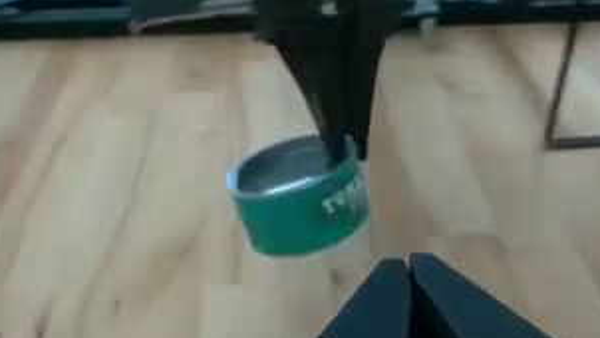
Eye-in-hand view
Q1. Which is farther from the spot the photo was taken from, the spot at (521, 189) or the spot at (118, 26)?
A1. The spot at (118, 26).

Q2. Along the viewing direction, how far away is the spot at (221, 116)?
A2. About 19.8 inches.

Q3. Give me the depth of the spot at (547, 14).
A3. About 24.6 inches.

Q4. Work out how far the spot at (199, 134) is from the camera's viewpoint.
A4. About 19.0 inches.

